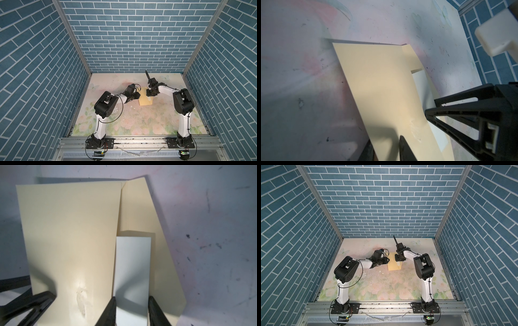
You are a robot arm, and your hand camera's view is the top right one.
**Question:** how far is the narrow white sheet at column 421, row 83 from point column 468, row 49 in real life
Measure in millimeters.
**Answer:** 418 mm

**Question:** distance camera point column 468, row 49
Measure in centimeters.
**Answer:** 40.1 cm

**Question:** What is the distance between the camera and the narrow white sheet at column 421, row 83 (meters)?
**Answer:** 0.159 m

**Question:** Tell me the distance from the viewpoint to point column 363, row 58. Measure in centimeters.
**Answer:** 10.7 cm

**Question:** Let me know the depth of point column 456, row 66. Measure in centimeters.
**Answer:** 28.4 cm

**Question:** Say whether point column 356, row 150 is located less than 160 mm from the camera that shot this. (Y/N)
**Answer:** Y

